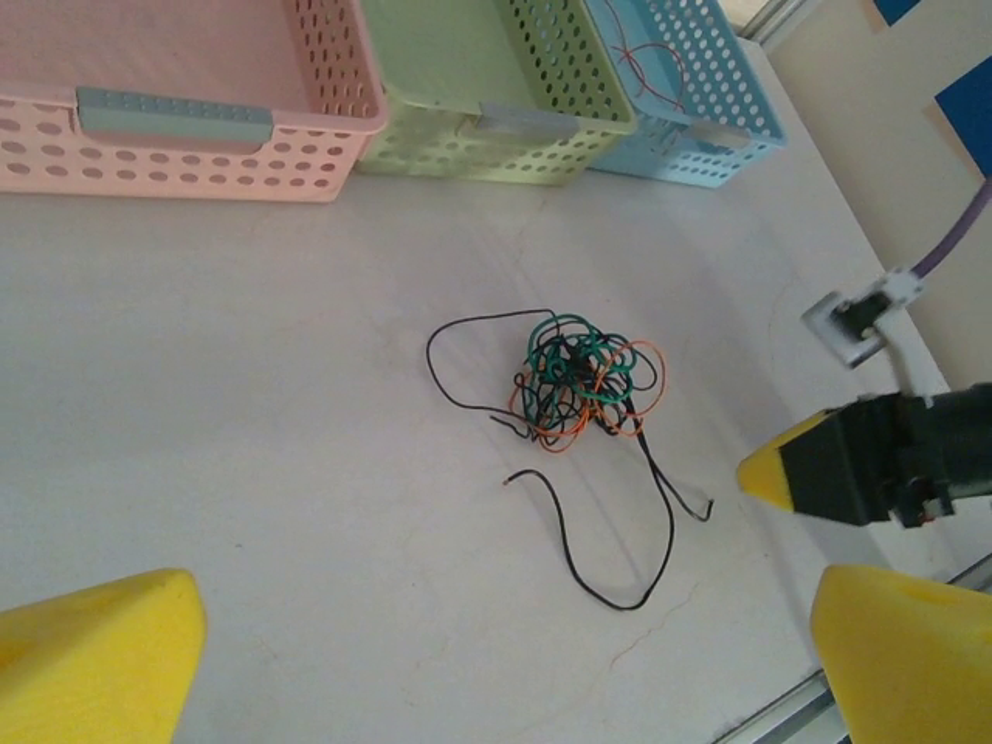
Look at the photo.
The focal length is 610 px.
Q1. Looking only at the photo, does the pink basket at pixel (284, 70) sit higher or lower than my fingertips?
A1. Higher

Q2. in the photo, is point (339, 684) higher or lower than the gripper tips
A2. Lower

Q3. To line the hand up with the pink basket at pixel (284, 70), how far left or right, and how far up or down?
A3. 0.149 m to the left and 0.078 m up

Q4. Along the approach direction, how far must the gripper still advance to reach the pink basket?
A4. Approx. 0.391 m

